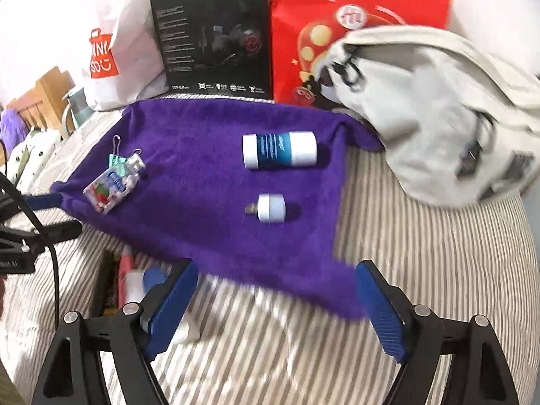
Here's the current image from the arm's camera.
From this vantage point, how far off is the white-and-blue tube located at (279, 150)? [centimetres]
23.0 centimetres.
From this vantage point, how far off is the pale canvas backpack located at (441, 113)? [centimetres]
14.8 centimetres.
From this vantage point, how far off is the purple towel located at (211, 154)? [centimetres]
27.1 centimetres.
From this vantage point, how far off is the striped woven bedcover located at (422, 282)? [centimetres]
17.4 centimetres.
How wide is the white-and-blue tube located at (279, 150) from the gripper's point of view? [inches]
1.4 inches.
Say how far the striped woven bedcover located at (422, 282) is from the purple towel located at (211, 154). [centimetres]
27.0 centimetres.
